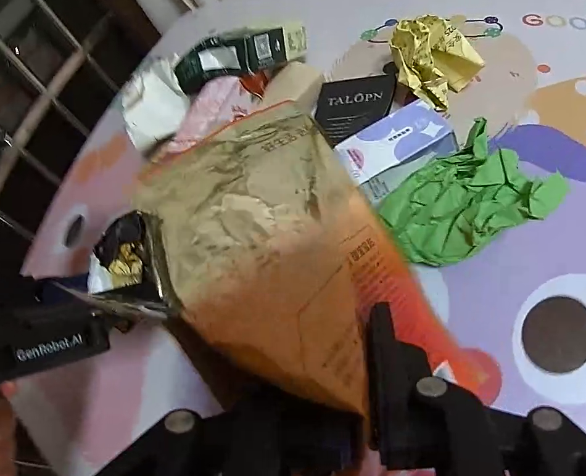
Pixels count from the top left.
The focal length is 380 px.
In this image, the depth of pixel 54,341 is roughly 14cm.
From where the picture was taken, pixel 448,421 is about 7cm away.
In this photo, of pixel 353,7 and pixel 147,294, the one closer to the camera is pixel 147,294.
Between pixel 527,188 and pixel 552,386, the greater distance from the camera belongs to pixel 527,188.
